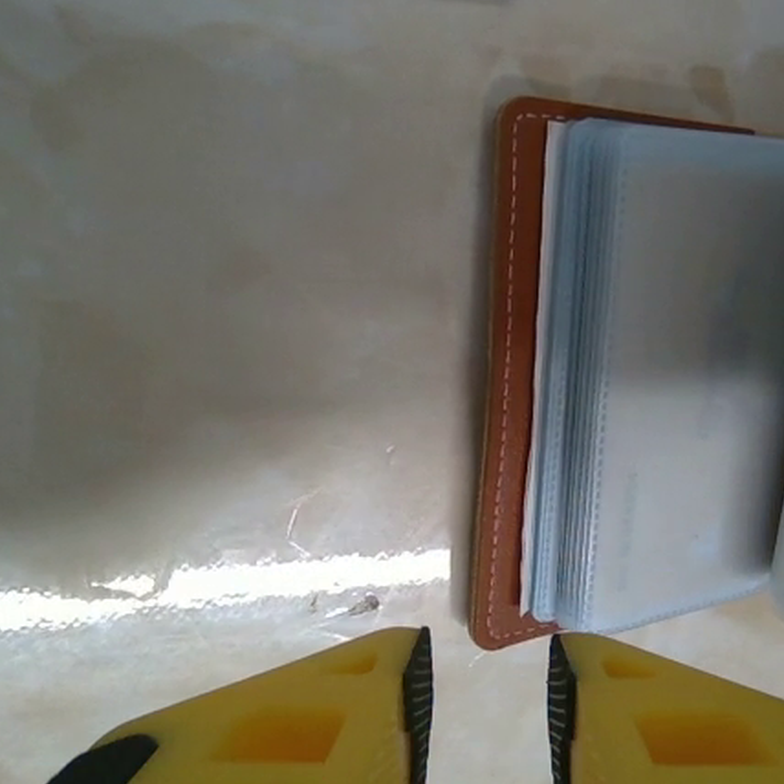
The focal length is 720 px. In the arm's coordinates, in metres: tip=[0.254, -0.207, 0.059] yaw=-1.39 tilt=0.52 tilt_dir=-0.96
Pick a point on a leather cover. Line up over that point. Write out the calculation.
Leather cover: at (500, 625)
Spot straight below the gripper: (376, 533)
Gap right in the image ≈ 0.022 m
Gap up in the image ≈ -0.022 m
Image right, in the arm's axes = (cos(yaw), sin(yaw)) = (cos(-1.39), sin(-1.39)) = (0.180, -0.984)
Image up, in the arm's axes = (-sin(yaw), cos(yaw)) = (0.984, 0.180)
Move = gap right × image right + gap up × image up = 0.022 × (0.180, -0.984) + (-0.022) × (0.984, 0.180) = (-0.018, -0.026) m
Goal = tip + move = (0.254, -0.207) + (-0.018, -0.026) = (0.236, -0.233) m
Length of the move = √((-0.018)² + (-0.026)²) = 0.032 m
Lined up to begin with (within 0.02 m)? 0.032 ≥ 0.02, so no
